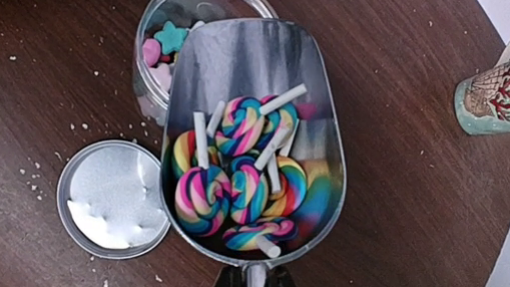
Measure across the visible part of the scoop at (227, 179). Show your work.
Actual span ≈ 5.5 cm
Edges: (161, 179), (345, 179)
Apparent span = 345 - 161 = 184 px
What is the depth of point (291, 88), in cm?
12.9
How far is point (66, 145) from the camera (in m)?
0.227
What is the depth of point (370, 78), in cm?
33.8
